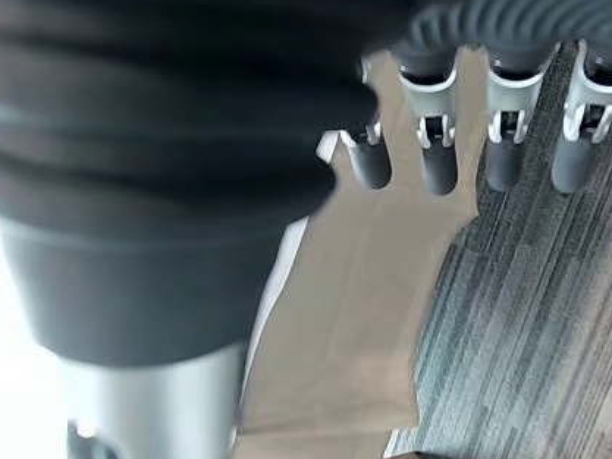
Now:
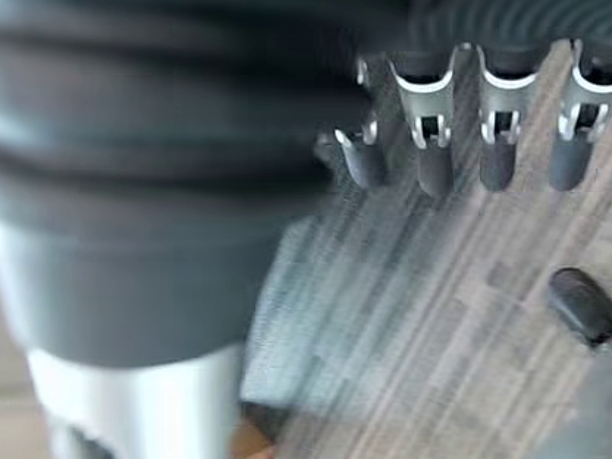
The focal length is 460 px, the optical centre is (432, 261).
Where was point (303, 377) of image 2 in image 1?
[475, 428]
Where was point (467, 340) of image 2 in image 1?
out of view
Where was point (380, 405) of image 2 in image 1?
[550, 453]
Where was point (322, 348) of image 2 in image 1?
[488, 399]
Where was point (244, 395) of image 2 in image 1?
[427, 445]
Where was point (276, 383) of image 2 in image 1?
[453, 434]
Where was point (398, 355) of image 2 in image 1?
[561, 401]
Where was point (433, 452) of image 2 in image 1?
out of view
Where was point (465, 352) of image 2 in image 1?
out of view
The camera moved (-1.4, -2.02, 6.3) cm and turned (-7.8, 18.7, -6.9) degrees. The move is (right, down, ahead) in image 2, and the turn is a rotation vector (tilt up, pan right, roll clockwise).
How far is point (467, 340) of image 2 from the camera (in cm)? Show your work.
Match in image 1: out of view, so can't triangulate
Depth ≈ 66.6 cm
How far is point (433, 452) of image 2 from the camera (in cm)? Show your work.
Match in image 1: out of view, so can't triangulate
Depth ≈ 68.4 cm
